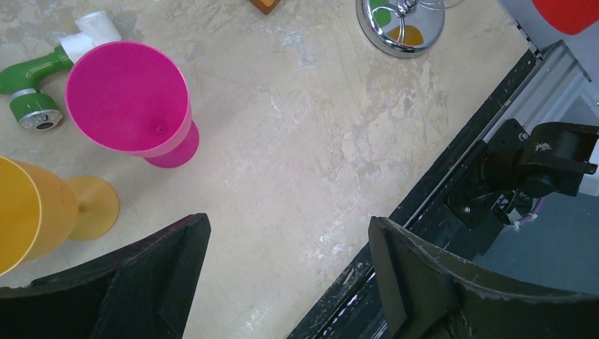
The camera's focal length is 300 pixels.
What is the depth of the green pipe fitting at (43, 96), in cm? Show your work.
Physical span ≈ 7.2 cm
Endpoints: (29, 60), (55, 124)
Apparent span = √((55 − 29)² + (124 − 60)²) = 69 px
Distance from the camera = focal length × physical span ÷ apparent span = 300 × 7.2 ÷ 69 = 31.3 cm
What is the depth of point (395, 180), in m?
0.46
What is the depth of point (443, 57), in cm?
49.7
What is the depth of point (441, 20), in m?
0.48
